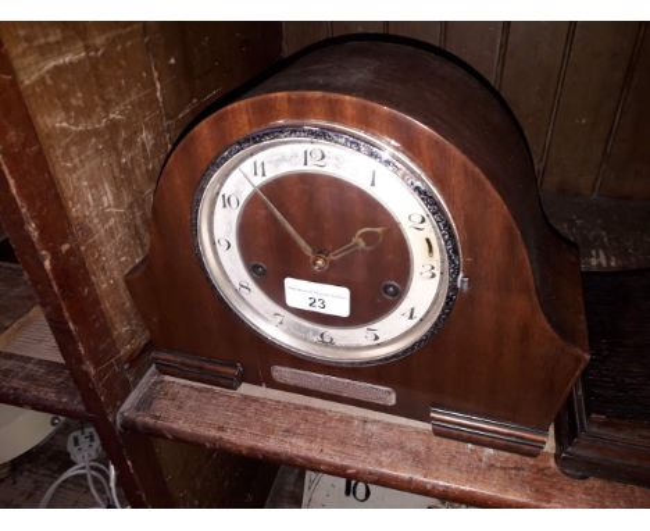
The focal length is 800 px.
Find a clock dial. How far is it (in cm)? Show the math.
Location: (328, 243)
Edges: (209, 171), (445, 316)
Span in the image = √((445 - 209)² + (316 - 171)²) = 277 px
True span ≈ 16.1 cm
Distance = focal length · true span / span in the image = 800 · 16.1 / 277 = 46.5 cm
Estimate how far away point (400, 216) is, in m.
0.435
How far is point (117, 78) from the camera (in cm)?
47.8
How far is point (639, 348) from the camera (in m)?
0.508
